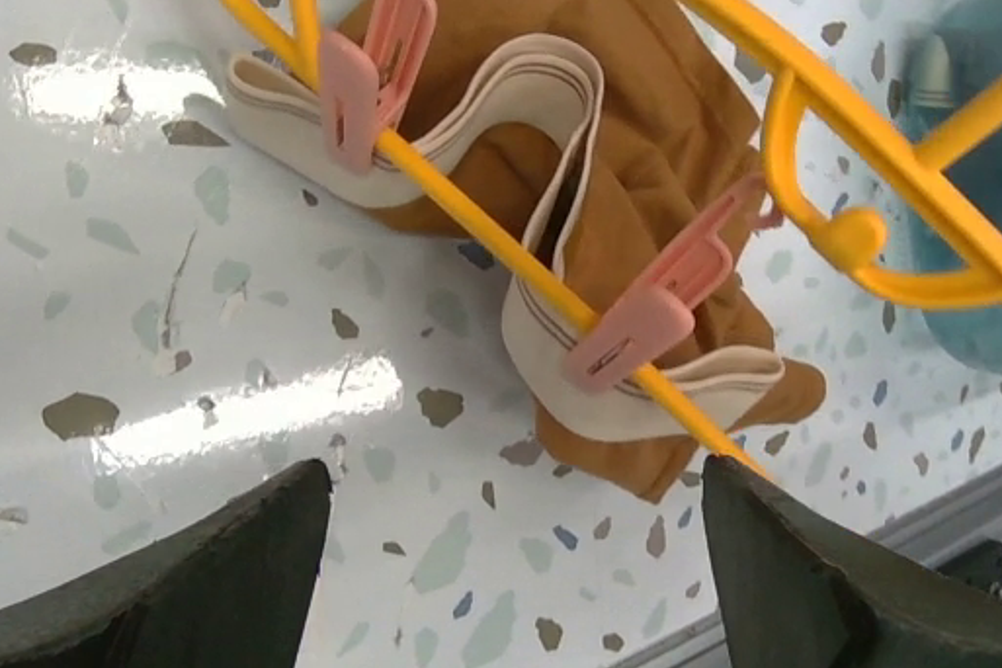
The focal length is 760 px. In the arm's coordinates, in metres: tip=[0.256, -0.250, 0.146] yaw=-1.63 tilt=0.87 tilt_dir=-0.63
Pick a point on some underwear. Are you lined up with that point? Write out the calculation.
Underwear: pixel (571, 100)
Spot straight below the gripper: (317, 369)
Error right in the picture ≈ 0.077 m
Error up in the picture ≈ 0.091 m
Picture right, in the arm's axes = (cos(yaw), sin(yaw)) = (cos(-1.63), sin(-1.63)) = (-0.059, -0.998)
Picture up, in the arm's axes = (-sin(yaw), cos(yaw)) = (0.998, -0.059)
Move = error right × picture right + error up × picture up = 0.077 × (-0.059, -0.998) + 0.091 × (0.998, -0.059) = (0.086, -0.082) m
Goal = tip + move = (0.256, -0.250) + (0.086, -0.082) = (0.342, -0.332) m
Length of the move = √(0.086² + (-0.082)²) = 0.119 m
Lined up (within 0.02 m)? 0.119 ≥ 0.02, so no
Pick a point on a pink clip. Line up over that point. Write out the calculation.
Pink clip: pixel (366, 84)
Spot straight below the gripper: (317, 369)
Error right in the picture ≈ -0.007 m, ignoring height (the point only appears right of the landing spot because of the viewpoint)
Error up in the picture ≈ 0.081 m
Picture right, in the arm's axes = (cos(yaw), sin(yaw)) = (cos(-1.63), sin(-1.63)) = (-0.059, -0.998)
Picture up, in the arm's axes = (-sin(yaw), cos(yaw)) = (0.998, -0.059)
Move = error right × picture right + error up × picture up = -0.007 × (-0.059, -0.998) + 0.081 × (0.998, -0.059) = (0.081, 0.002) m
Goal = tip + move = (0.256, -0.250) + (0.081, 0.002) = (0.337, -0.248) m
Length of the move = √(0.081² + 0.002²) = 0.081 m
Lined up to begin with (within 0.02 m)? 0.081 ≥ 0.02, so no
